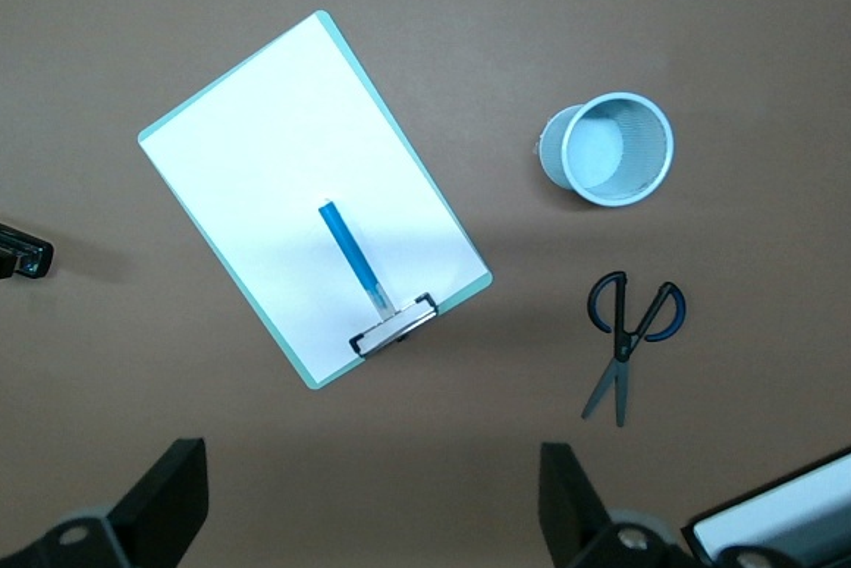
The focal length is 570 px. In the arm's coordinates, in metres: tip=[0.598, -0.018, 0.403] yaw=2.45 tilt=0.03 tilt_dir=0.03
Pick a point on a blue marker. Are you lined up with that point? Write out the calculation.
Blue marker: at (339, 229)
Spot straight below the gripper: (409, 256)
Gap right in the picture ≈ -0.066 m
Gap up in the picture ≈ 0.028 m
Picture right, in the arm's axes = (cos(yaw), sin(yaw)) = (cos(2.45), sin(2.45)) = (-0.770, 0.638)
Picture up, in the arm's axes = (-sin(yaw), cos(yaw)) = (-0.638, -0.770)
Move = gap right × picture right + gap up × picture up = -0.066 × (-0.770, 0.638) + 0.028 × (-0.638, -0.770) = (0.033, -0.064) m
New position = tip + move = (0.598, -0.018) + (0.033, -0.064) = (0.631, -0.082) m
Distance to move = √(0.033² + (-0.064)²) = 0.072 m
Lined up (within 0.02 m)? 0.072 ≥ 0.02, so no
